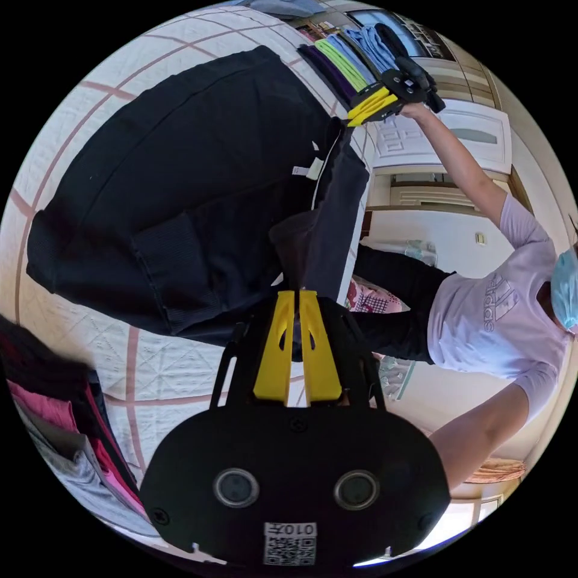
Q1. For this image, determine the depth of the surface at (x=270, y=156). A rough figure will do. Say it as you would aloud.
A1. one hundred ninety-eight millimetres

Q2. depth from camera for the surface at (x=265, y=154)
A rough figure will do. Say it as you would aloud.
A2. one hundred ninety-four millimetres

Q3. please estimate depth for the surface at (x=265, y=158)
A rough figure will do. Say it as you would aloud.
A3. one hundred ninety-five millimetres

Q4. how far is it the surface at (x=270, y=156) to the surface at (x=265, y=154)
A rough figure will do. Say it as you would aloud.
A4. eight millimetres

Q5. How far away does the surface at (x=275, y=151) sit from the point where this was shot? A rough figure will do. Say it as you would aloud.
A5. two hundred one millimetres

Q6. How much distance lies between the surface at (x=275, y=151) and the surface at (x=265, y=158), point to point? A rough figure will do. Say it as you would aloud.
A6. twenty-six millimetres

